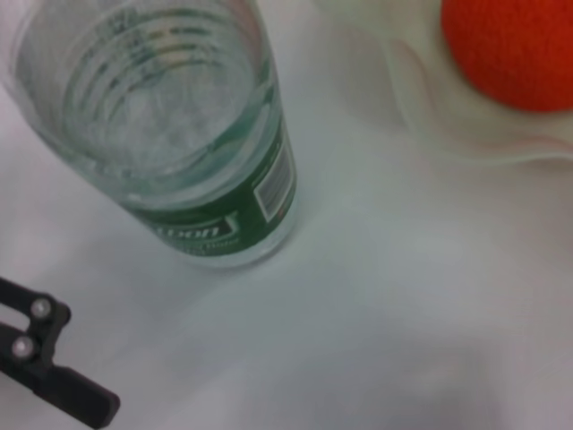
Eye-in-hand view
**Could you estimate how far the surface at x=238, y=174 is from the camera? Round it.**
5 in

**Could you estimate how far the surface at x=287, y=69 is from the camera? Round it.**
10 in

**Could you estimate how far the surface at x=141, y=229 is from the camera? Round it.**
9 in

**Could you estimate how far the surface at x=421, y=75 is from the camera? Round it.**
9 in

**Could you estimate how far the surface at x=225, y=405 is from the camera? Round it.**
8 in

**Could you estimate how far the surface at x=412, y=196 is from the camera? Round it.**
9 in

